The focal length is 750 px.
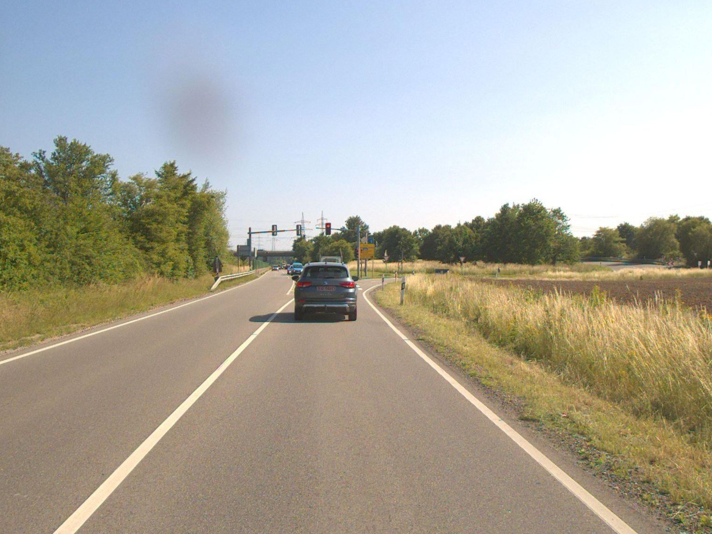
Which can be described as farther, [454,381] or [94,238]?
[94,238]

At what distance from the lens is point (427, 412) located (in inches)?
318

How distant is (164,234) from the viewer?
1742 inches

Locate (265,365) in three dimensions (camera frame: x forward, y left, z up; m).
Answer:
(11.67, 1.40, -1.46)

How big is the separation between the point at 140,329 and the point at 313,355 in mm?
6418

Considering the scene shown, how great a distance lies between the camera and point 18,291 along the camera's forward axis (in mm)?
22048

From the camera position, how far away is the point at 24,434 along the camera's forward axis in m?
6.67

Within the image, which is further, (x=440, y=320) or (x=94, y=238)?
(x=94, y=238)

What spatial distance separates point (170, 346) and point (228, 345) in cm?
110

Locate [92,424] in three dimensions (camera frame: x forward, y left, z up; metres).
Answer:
(6.99, 2.46, -1.40)

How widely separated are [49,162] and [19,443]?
3779 cm

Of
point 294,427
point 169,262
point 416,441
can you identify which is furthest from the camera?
point 169,262

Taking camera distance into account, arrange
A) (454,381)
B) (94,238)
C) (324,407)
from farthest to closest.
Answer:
(94,238) → (454,381) → (324,407)

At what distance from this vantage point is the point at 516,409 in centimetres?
831

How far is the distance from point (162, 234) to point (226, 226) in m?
25.8

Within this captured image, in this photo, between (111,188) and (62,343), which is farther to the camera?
(111,188)

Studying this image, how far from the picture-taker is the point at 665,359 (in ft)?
32.8

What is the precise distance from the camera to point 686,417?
8509mm

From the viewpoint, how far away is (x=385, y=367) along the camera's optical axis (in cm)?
1156

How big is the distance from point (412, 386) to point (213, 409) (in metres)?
2.83

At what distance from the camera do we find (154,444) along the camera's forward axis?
6.42 meters

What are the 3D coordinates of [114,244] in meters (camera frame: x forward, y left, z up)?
(31.17, 10.04, 0.88)

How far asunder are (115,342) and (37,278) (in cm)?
1102
